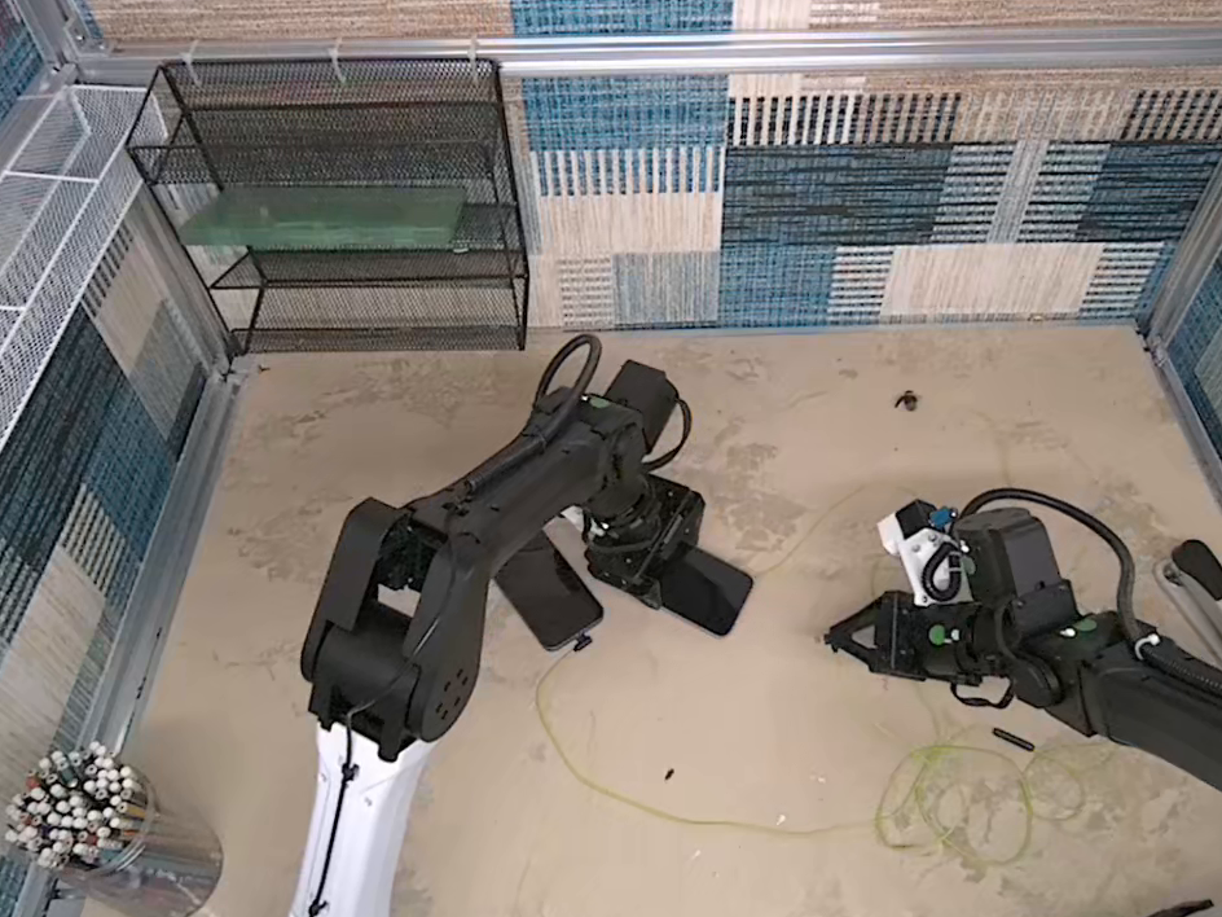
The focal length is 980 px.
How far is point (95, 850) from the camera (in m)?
0.69
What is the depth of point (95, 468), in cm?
100.5
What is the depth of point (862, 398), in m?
1.18
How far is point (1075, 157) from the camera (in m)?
1.09
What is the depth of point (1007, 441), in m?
1.13
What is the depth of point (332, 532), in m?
1.05
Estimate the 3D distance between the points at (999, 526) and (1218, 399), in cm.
61.8
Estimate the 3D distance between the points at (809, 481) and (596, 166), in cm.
42.6
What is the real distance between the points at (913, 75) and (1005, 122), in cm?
12.4
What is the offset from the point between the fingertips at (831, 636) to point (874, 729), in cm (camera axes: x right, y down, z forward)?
4.6, 9.4, 3.1
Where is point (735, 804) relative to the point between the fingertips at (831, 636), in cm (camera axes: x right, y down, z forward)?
-8.8, 14.5, -1.7
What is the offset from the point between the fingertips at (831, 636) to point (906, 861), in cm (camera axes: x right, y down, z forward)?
5.7, 18.4, -4.3
